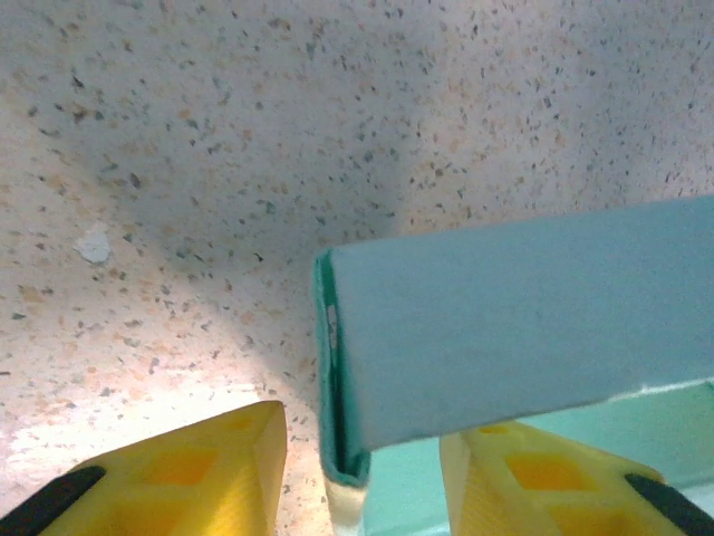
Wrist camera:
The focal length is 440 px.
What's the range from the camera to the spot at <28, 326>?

Approx. 0.108 meters.

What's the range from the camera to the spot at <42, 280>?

Approx. 0.108 meters.

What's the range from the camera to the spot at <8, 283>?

Approx. 0.104 meters.

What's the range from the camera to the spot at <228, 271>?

Approx. 0.128 meters.

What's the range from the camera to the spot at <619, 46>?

Approx. 0.184 meters.

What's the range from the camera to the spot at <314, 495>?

Approx. 0.160 meters.

